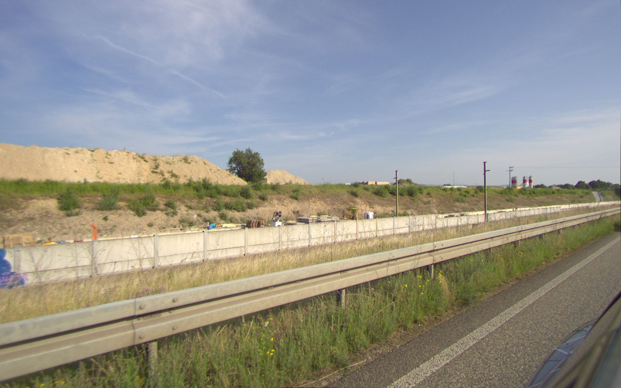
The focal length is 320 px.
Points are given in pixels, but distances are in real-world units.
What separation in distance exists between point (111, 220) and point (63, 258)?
27783mm

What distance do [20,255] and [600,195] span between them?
2438 cm

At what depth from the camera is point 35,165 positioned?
4877 centimetres

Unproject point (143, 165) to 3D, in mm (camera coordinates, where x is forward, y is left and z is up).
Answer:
(60138, 30493, 4549)

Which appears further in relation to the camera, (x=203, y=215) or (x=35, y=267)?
(x=203, y=215)

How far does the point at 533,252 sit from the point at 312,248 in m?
16.0

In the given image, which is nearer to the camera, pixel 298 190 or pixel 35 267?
pixel 35 267

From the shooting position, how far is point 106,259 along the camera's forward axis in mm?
14282

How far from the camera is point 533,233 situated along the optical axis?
7.70 meters

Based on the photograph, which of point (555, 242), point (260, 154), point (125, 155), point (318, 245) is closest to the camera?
point (555, 242)

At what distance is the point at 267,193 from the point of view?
58.0m

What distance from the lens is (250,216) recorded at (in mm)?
49265

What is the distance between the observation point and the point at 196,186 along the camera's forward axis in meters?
50.5

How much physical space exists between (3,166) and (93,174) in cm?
1085

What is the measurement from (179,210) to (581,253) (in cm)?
4366

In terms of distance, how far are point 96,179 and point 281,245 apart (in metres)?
45.6

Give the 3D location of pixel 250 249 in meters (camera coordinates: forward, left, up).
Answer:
(19.06, 3.33, -3.37)

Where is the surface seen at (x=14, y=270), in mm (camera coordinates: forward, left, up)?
(12305, 11198, -2939)

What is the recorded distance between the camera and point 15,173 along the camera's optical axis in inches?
1791

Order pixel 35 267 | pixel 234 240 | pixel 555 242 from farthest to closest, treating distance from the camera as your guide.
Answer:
pixel 234 240 > pixel 35 267 > pixel 555 242

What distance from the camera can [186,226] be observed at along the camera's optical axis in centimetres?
4169

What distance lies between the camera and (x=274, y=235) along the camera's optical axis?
20.2 metres

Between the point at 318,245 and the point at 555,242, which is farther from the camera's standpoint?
the point at 318,245
